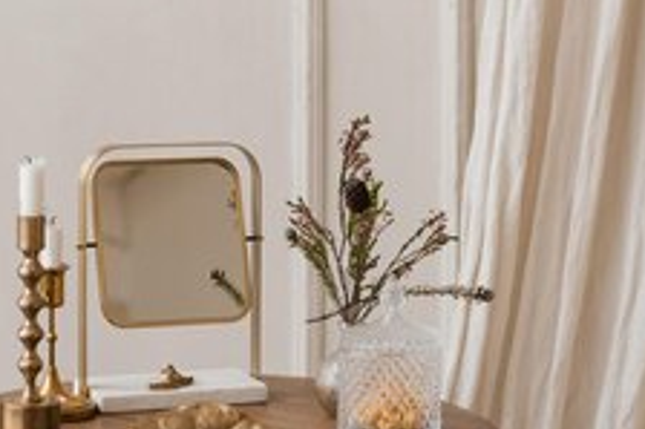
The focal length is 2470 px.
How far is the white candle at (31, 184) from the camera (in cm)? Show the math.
Edges: (31, 158), (31, 217)
True size ~ 6.6 cm
Apparent size = 217 - 158 = 59 px
Depth = focal length * true size / apparent size = 2470 * 6.6 / 59 = 276.3 cm
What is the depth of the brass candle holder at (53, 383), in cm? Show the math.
Edges: (43, 265), (78, 422)
True size ~ 18.0 cm
Apparent size = sqrt((78 - 43)**2 + (422 - 265)**2) = 161 px
Depth = focal length * true size / apparent size = 2470 * 18.0 / 161 = 276.1 cm
